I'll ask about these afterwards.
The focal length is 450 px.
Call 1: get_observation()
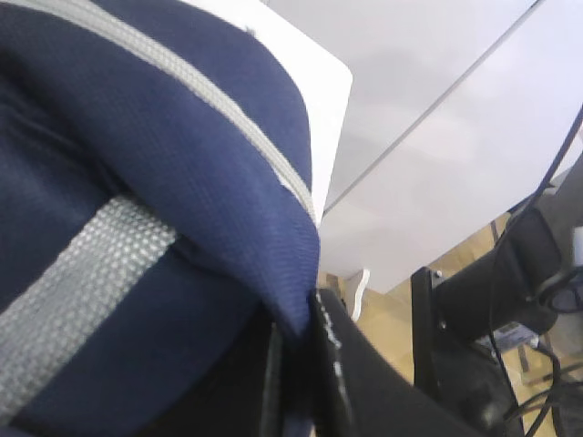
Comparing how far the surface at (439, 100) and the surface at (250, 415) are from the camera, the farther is the surface at (439, 100).
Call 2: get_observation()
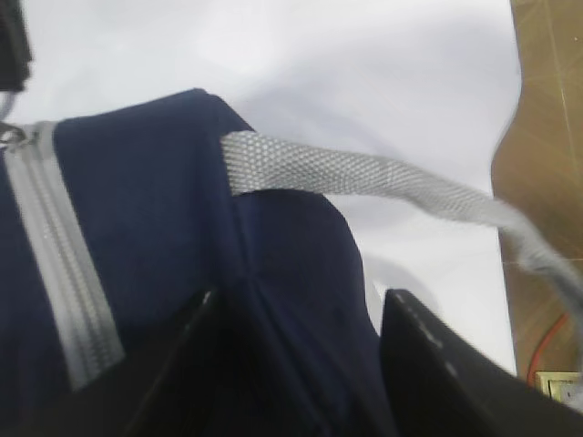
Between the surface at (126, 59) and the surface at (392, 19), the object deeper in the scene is the surface at (126, 59).
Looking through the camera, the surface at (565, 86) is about 1.018 m away.
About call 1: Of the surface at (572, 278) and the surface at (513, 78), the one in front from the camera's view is the surface at (572, 278).
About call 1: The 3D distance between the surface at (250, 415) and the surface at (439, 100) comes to 1.030 m.
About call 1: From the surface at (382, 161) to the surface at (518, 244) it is 0.708 m.
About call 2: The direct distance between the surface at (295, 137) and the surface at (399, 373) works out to 0.251 m.
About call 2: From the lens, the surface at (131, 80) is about 0.412 m away.
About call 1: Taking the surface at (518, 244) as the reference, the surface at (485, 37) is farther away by 0.432 m.
